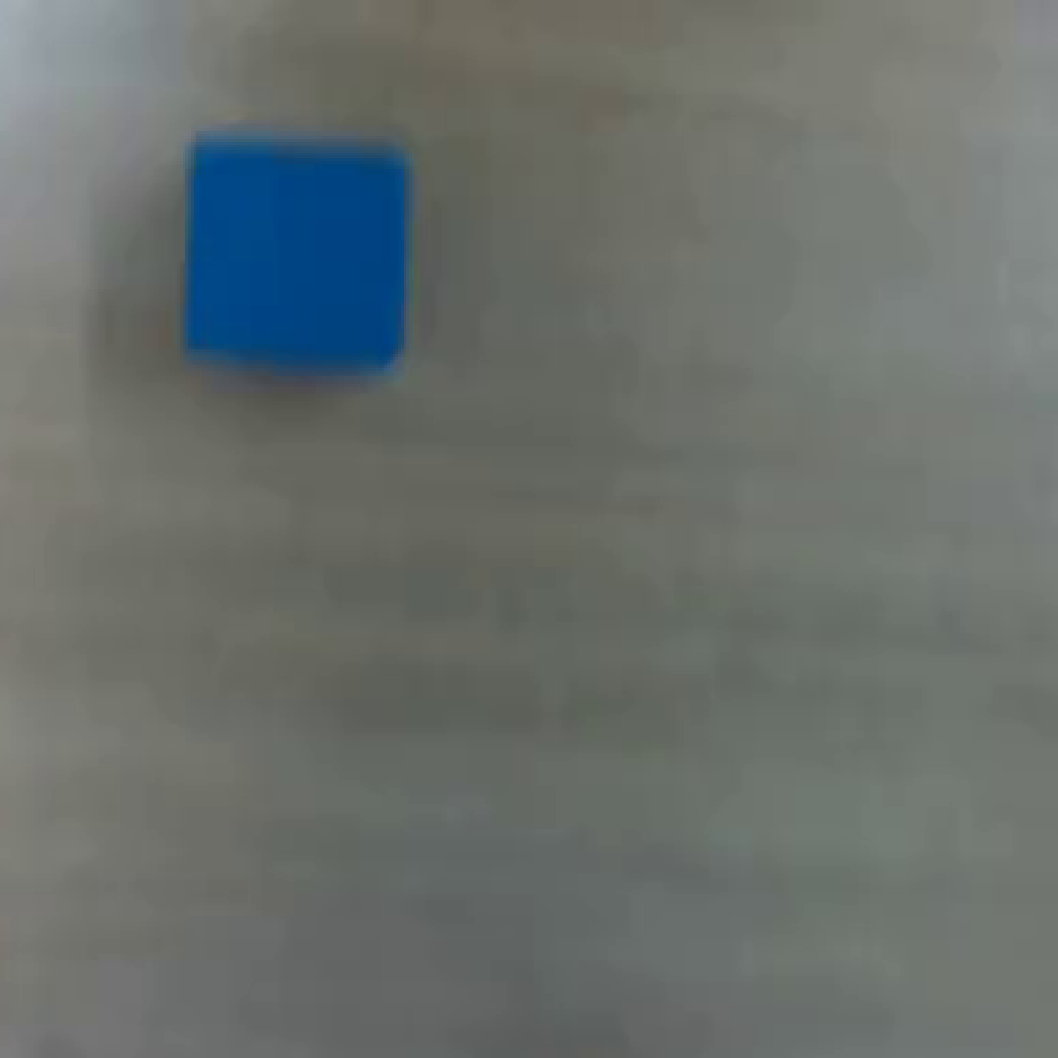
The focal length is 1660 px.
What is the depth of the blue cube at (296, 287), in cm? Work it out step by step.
True size ≈ 2.7 cm
Endpoints: (294, 369), (302, 140)
Size in pixels = sqrt((302 - 294)^2 + (369 - 140)^2) = 229 px
Depth = focal length * true size / size in pixels = 1660 * 2.7 / 229 = 19.6 cm
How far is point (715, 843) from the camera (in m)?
0.251
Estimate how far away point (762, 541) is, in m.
0.241
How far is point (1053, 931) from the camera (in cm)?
25.8
